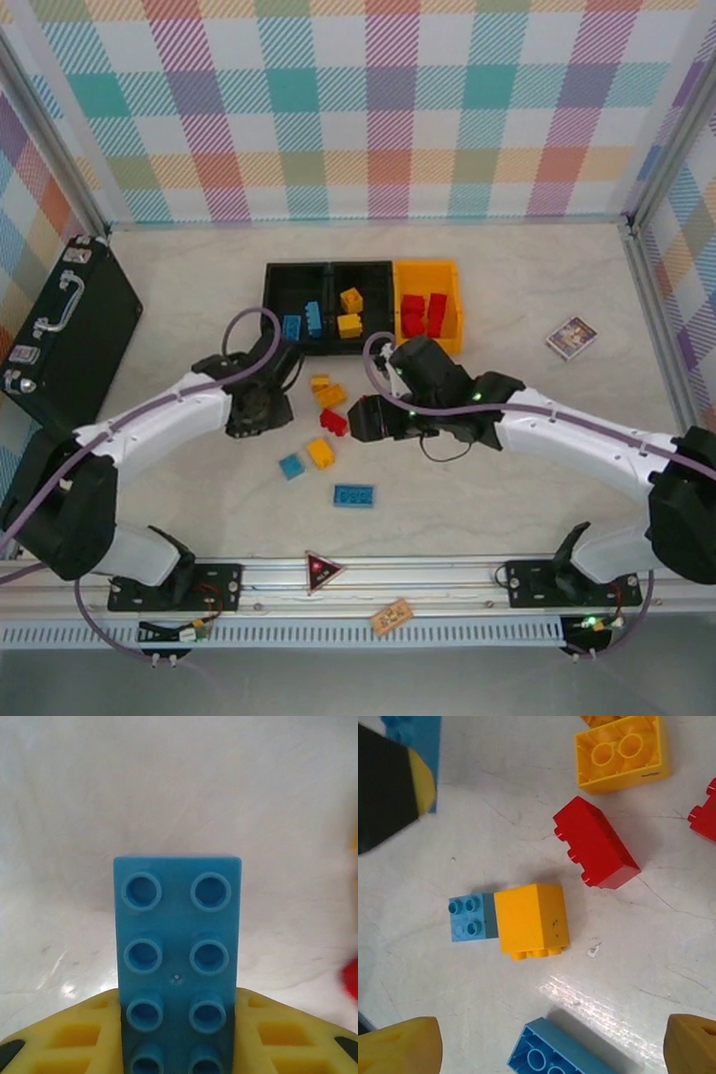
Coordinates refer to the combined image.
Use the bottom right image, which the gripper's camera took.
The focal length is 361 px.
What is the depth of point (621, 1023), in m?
0.212
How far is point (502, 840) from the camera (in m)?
0.261
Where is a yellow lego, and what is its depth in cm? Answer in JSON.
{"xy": [530, 919], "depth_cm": 20.9}
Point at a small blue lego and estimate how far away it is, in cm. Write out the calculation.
Position in the image: (472, 917)
Edges: (469, 895), (475, 939)
Size in the image = sqrt((475 - 469)^2 + (939 - 895)^2) = 44 px
Actual size ≈ 3.1 cm
Distance from the camera = focal length * actual size / size in the image = 361 * 3.1 / 44 = 25.4 cm
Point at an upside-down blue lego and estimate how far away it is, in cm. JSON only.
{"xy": [566, 1069], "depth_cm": 20.6}
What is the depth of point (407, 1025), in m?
0.084
